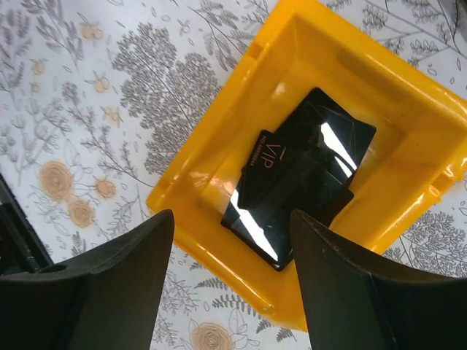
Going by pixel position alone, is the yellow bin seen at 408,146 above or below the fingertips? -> above
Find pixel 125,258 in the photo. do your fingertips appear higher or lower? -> higher
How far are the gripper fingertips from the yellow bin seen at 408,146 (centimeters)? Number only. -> 13.0
